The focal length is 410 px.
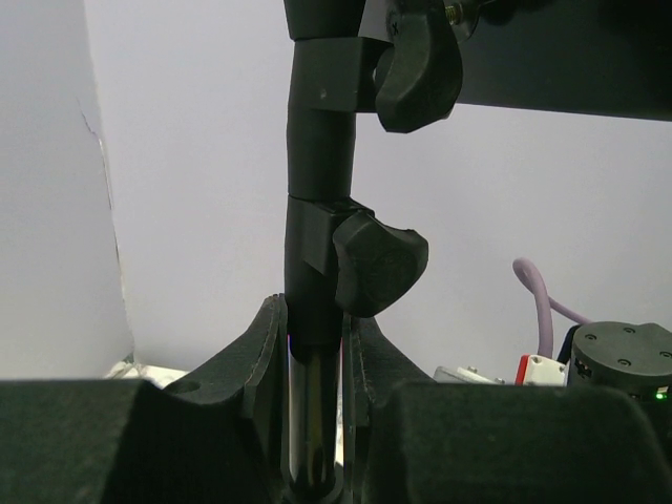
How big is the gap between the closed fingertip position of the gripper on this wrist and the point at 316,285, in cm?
3.1

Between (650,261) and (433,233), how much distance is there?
29.7 centimetres

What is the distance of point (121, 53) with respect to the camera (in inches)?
22.97

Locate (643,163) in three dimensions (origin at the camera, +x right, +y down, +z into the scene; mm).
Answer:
(385, -119, 516)

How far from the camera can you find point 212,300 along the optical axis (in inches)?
27.84

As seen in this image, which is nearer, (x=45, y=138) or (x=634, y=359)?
(x=634, y=359)

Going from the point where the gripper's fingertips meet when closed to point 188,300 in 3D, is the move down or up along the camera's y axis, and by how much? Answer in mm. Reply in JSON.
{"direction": "down", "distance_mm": 57}

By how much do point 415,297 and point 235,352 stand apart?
22.30 inches

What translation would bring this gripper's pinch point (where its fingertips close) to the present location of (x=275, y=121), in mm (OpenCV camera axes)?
(-84, -211, 432)

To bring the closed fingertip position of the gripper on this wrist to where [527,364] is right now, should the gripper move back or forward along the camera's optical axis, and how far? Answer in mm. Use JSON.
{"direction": "forward", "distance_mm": 65}

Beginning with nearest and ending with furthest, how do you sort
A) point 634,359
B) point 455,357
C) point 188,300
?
point 634,359 → point 455,357 → point 188,300

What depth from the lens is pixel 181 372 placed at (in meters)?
0.72

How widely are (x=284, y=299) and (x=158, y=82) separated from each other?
22.94 inches

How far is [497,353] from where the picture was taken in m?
0.65

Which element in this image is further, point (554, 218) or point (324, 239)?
point (554, 218)

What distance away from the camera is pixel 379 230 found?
0.10m

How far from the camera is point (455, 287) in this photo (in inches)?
24.52

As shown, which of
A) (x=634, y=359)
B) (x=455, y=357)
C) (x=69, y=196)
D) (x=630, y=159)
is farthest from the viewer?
(x=455, y=357)

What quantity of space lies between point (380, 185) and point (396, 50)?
0.50m

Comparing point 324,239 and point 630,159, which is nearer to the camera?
point 324,239

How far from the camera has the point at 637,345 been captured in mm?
243

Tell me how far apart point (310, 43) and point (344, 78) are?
0.042ft

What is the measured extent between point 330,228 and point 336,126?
2.6 centimetres

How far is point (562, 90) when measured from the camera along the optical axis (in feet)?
0.40

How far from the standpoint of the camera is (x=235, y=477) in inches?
2.39

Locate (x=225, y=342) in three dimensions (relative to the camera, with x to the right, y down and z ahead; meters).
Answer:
(-0.204, 0.153, 0.732)

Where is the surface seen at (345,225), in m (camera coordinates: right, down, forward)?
(0.002, -0.008, 0.099)
